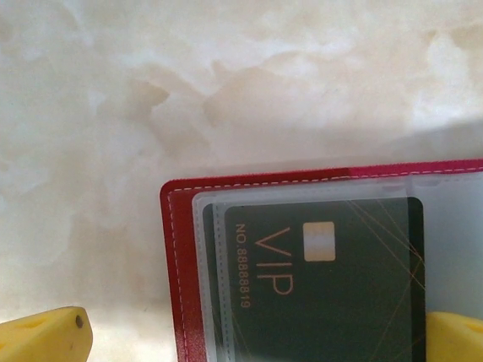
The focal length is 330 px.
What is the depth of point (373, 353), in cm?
9.6
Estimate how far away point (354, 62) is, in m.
0.10
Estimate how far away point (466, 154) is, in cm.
9.8
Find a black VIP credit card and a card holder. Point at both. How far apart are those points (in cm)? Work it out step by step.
Black VIP credit card: pixel (323, 303), depth ≈ 9.6 cm
Card holder: pixel (306, 274), depth ≈ 9.5 cm
Offset across the image ≈ 1.0 cm
Depth offset = 9.6 − 9.5 = 0.1 cm
Distance = √(offset across the image² + depth offset²) = √(1.0² + 0.1²) = 1.0 cm
